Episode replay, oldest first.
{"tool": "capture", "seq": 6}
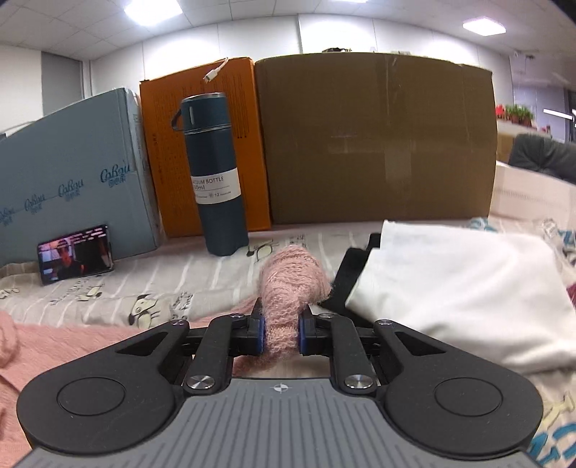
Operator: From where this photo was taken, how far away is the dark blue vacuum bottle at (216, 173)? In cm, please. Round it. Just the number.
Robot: 33
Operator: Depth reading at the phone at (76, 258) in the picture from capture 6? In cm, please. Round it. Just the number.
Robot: 35
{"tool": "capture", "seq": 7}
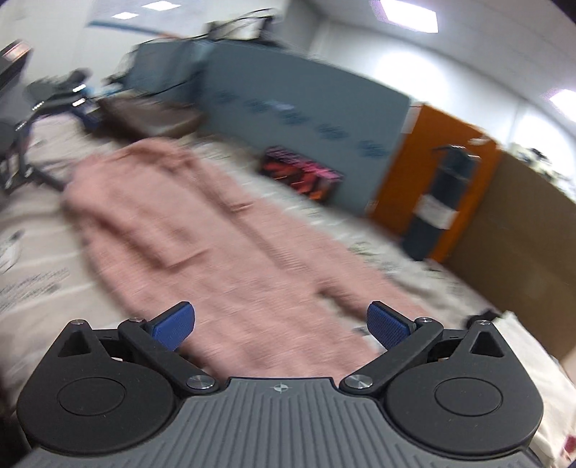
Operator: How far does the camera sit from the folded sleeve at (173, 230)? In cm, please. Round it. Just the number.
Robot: 25
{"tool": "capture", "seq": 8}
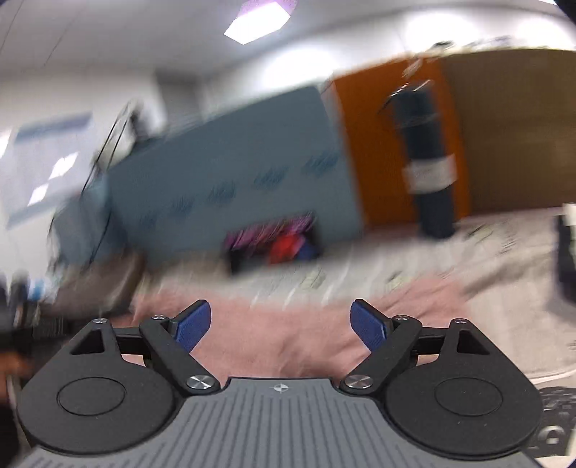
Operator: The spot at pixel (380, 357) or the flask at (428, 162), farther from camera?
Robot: flask at (428, 162)
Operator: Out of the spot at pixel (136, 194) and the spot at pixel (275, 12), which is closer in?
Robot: spot at pixel (136, 194)
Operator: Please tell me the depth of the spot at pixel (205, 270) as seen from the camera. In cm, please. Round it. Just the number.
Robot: 47
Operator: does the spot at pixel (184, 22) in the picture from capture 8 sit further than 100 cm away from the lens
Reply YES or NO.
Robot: YES
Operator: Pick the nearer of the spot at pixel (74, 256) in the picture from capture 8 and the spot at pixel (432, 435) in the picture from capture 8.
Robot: spot at pixel (432, 435) in the picture from capture 8
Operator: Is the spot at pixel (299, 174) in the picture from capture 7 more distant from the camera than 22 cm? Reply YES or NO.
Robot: YES
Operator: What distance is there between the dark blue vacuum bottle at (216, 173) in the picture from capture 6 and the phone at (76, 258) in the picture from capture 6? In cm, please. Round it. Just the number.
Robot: 28
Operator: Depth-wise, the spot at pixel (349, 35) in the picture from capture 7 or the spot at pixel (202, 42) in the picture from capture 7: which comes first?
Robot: spot at pixel (202, 42) in the picture from capture 7
